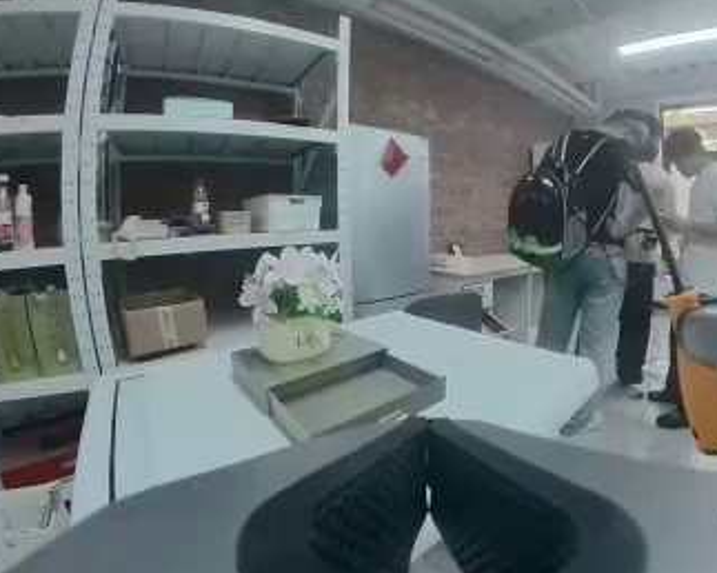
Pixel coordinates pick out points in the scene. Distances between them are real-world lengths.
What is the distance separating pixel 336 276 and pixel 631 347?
202.6 cm

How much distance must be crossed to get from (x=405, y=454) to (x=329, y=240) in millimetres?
1311

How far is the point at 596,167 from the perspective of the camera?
113.8cm

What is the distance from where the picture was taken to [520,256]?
1.328m

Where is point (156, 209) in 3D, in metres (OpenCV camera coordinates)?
(-1.020, -0.364, 1.573)

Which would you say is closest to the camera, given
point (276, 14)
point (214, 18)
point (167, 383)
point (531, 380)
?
point (531, 380)

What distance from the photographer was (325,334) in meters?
0.608

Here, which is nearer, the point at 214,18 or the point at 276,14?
the point at 214,18

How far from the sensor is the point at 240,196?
5.841 ft

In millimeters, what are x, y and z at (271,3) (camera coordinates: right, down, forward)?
(-594, -1700, 1657)

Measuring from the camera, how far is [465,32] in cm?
205.4

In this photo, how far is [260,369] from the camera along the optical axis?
547 mm

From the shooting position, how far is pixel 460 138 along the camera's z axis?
101.71 inches

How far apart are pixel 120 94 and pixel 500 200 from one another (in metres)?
2.987

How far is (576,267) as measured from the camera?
1.264m

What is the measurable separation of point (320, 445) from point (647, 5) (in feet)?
10.573

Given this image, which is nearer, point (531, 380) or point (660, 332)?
point (531, 380)

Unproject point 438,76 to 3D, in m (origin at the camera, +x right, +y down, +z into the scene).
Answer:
(0.613, -1.726, 2.389)

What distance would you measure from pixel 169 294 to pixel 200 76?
43.52 inches

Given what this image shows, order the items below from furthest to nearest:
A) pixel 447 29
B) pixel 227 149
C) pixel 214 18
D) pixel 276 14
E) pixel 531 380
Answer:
1. pixel 447 29
2. pixel 276 14
3. pixel 227 149
4. pixel 214 18
5. pixel 531 380

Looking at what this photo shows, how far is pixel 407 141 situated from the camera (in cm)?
157.7

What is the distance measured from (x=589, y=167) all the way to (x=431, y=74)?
69.44 inches
